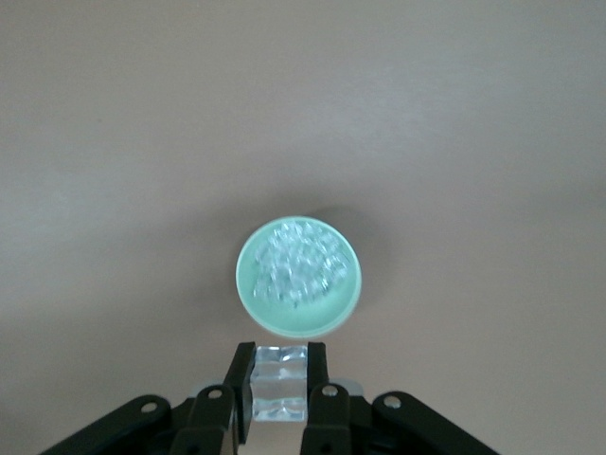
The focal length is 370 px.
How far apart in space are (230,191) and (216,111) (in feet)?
0.305

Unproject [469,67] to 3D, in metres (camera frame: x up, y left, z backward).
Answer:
(0.174, -0.178, -0.394)

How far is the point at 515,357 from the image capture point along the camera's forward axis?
45.1cm

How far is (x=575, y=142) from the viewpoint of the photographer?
15.78 inches

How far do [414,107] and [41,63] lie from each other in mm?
431

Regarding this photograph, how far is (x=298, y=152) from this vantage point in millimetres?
421

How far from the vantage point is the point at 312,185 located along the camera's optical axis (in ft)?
1.399

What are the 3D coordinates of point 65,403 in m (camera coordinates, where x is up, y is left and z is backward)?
(-0.241, 0.331, -0.501)

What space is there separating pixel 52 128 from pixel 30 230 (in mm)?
133

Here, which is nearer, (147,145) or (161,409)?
(161,409)

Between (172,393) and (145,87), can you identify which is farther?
(172,393)

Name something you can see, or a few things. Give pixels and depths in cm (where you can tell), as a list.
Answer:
- clear ice cube [281,383]
- green bowl [248,276]: 41.8 cm

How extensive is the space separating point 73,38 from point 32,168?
0.162 metres

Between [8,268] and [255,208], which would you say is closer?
[255,208]

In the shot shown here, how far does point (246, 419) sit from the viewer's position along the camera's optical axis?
5.15 inches

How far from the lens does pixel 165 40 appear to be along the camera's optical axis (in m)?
0.408

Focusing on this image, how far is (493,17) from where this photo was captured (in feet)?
1.256

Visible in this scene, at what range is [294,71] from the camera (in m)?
0.405
